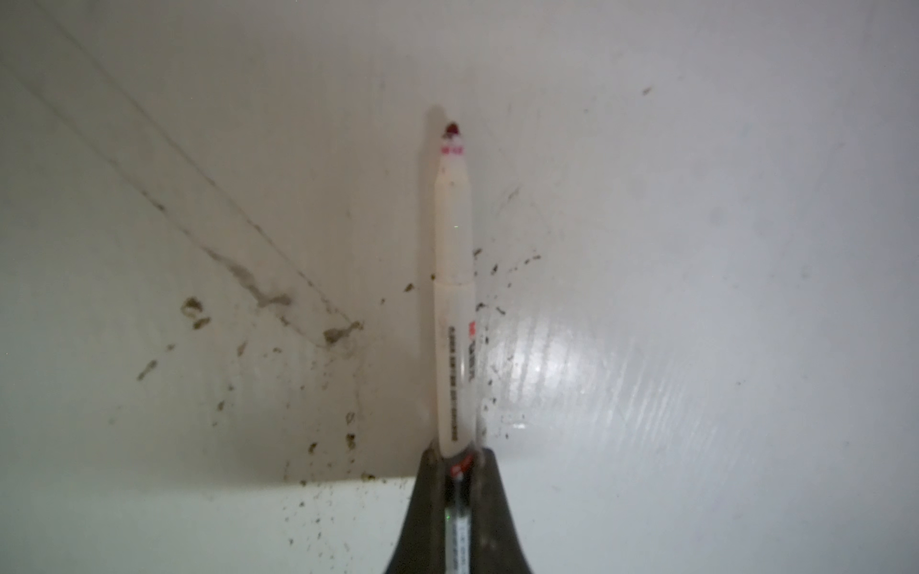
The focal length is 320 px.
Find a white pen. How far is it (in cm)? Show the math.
Pixel: (454, 278)
Endpoints: (452, 123), (456, 478)
Span in pixels = √((456 - 452)² + (478 - 123)²) = 355 px
Actual span ≈ 8.5 cm
Depth = focal length · actual span / span in pixels = 320 · 8.5 / 355 = 7.7 cm
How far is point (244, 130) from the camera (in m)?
0.07
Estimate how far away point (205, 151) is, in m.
0.07
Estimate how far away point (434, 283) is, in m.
0.08
